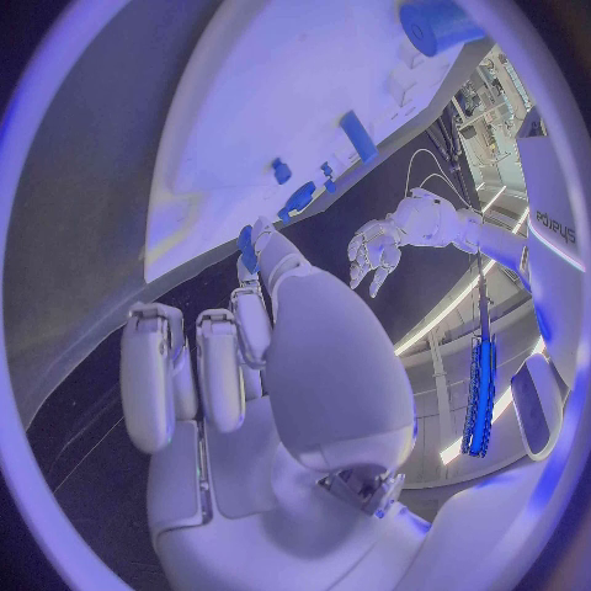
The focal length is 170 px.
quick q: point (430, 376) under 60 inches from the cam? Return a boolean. false
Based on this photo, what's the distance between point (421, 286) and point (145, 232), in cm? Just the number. 152.5
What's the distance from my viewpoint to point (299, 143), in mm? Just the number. 108
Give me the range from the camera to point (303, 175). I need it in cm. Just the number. 21.3
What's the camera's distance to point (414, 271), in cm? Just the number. 105.2
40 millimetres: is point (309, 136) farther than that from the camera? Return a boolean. true
